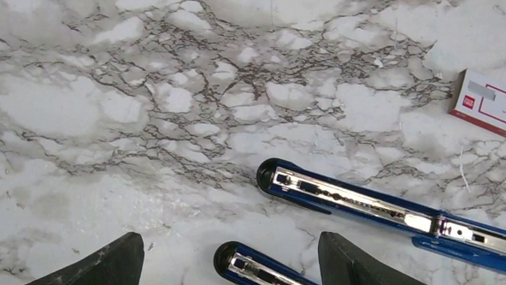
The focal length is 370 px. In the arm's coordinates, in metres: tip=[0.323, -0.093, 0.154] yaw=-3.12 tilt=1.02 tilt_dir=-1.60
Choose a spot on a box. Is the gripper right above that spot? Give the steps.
Box: at (497, 107)
Spot straight below the gripper: (224, 244)
Offset right in the image ≈ 0.228 m
Offset up in the image ≈ 0.113 m
Image right, in the arm's axes = (cos(yaw), sin(yaw)) = (cos(-3.12), sin(-3.12)) = (-1.000, -0.022)
Image up, in the arm's axes = (-sin(yaw), cos(yaw)) = (0.022, -1.000)
Move = offset right × image right + offset up × image up = 0.228 × (-1.000, -0.022) + 0.113 × (0.022, -1.000) = (-0.226, -0.118) m
New position = tip + move = (0.323, -0.093) + (-0.226, -0.118) = (0.097, -0.211) m
Distance to move = √((-0.226)² + (-0.118)²) = 0.255 m
Lined up (within 0.02 m)? 0.255 ≥ 0.02, so no
